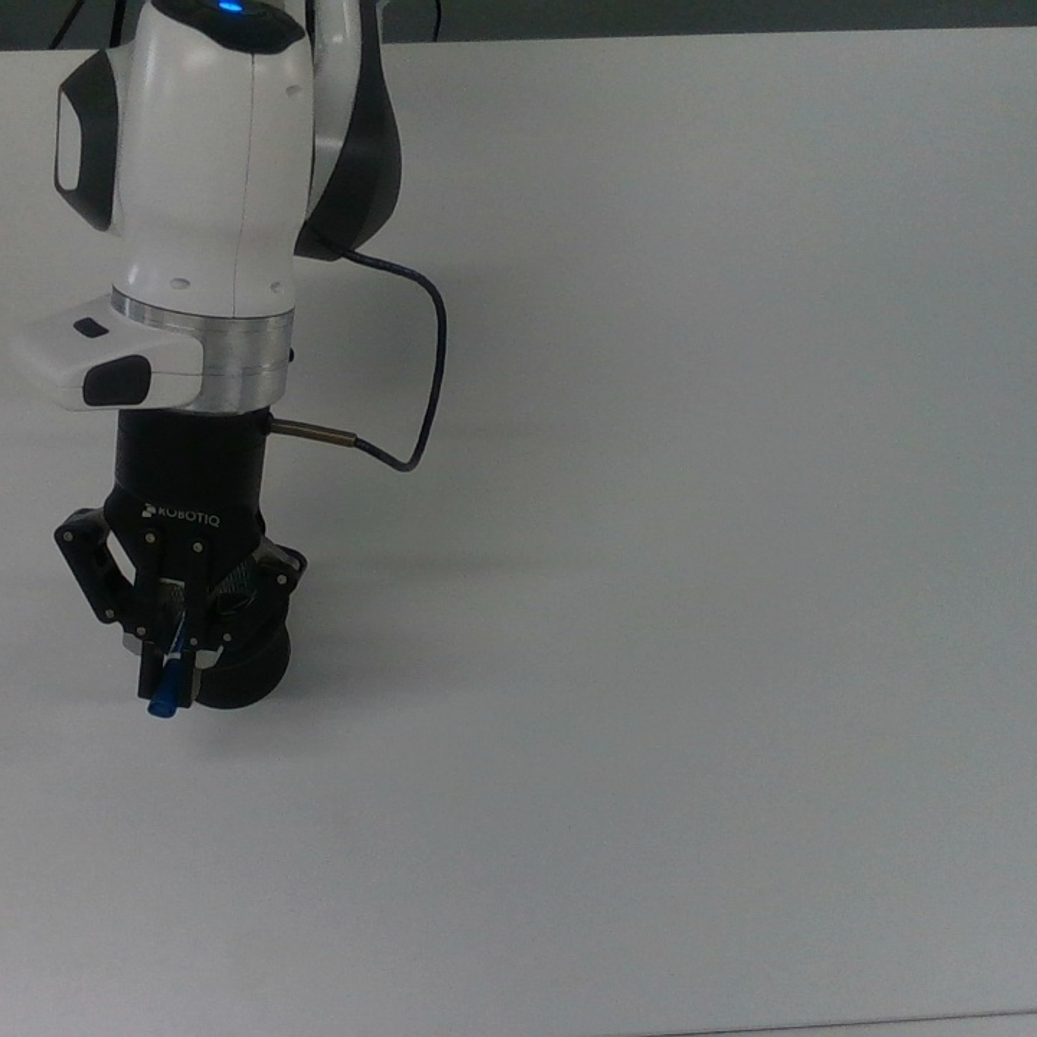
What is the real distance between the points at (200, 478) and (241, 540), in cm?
4.9
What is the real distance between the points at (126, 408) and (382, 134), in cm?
19.9
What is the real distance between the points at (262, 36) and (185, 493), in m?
0.213
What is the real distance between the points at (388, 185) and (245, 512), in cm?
19.2
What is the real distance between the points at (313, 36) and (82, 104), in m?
0.142
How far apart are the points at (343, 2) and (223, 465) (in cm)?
25.6
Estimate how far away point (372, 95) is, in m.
0.675
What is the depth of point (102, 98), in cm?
60.2
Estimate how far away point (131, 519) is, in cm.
66.1
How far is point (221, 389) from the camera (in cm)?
59.9
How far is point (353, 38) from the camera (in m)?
0.677
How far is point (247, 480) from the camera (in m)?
0.638
